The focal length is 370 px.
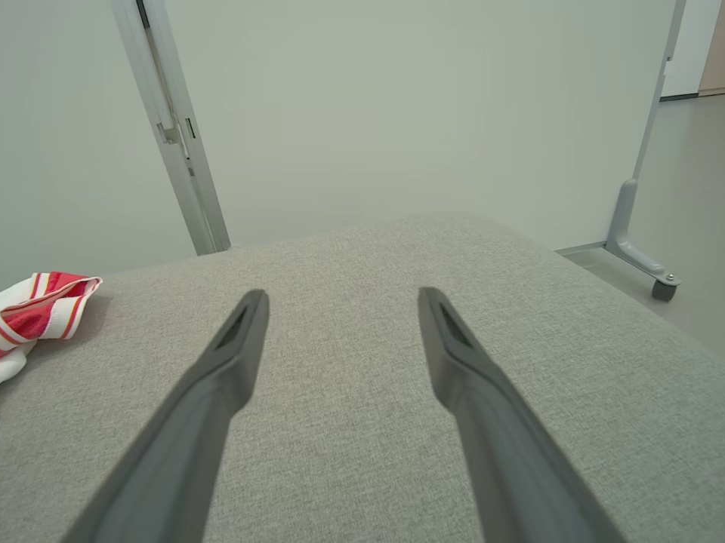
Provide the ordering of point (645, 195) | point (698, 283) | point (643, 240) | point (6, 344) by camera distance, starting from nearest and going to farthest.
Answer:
1. point (6, 344)
2. point (698, 283)
3. point (643, 240)
4. point (645, 195)

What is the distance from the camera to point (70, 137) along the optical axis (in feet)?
1.953

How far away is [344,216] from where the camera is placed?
0.816m

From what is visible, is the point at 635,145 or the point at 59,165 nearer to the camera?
the point at 59,165

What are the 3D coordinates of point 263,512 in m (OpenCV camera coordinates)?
(-0.053, 0.129, 0.193)

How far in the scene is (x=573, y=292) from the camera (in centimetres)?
35.9

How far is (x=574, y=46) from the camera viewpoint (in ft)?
2.485

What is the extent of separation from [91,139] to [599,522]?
0.802 meters

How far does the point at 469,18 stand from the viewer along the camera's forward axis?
0.685 metres

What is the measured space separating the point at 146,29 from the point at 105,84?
0.375ft

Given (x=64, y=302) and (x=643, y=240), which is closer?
(x=64, y=302)

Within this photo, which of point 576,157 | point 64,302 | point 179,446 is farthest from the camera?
point 576,157

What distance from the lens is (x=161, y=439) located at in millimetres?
59

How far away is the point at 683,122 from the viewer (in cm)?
234.7

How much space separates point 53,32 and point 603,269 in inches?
52.43

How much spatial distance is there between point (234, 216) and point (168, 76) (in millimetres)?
277

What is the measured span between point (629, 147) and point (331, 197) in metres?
0.715

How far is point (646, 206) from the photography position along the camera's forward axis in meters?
1.421

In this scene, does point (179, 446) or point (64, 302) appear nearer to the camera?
point (179, 446)

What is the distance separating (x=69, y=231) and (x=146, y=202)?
16.3cm

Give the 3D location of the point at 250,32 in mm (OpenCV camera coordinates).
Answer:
(-191, -409, 606)

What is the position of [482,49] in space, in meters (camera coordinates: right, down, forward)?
(0.228, -0.424, 0.718)

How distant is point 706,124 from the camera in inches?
89.90
